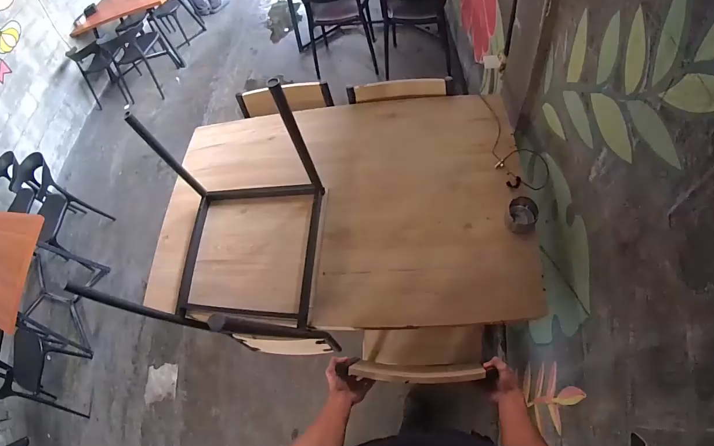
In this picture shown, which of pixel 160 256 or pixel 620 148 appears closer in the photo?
pixel 620 148

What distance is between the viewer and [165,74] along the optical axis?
270.0 cm

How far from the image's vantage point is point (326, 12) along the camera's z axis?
6.442 feet

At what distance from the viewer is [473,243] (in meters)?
0.82

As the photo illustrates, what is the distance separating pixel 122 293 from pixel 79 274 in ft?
1.51

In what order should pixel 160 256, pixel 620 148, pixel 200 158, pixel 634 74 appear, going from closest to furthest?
pixel 634 74 < pixel 620 148 < pixel 160 256 < pixel 200 158

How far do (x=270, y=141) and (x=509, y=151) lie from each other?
0.75m

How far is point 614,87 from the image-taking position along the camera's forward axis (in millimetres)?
508

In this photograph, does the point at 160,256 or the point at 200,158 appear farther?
the point at 200,158

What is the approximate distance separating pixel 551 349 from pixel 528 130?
674mm

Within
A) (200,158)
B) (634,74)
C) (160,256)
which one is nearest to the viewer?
(634,74)

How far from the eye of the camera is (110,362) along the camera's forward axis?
161.2 cm

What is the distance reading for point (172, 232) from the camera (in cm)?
99.6

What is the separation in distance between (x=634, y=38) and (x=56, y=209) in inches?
108.98

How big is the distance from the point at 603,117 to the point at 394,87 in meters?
0.70

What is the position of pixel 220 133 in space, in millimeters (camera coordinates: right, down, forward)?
(-495, -320, 1198)

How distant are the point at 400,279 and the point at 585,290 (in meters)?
0.45

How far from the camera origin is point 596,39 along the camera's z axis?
53.4 centimetres

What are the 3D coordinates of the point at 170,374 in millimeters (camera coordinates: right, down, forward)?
(-969, 815, 1564)

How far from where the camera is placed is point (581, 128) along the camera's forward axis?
26.70 inches

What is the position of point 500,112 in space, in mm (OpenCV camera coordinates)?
(446, -334, 1003)

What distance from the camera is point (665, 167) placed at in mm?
392

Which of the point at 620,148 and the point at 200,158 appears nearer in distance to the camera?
the point at 620,148
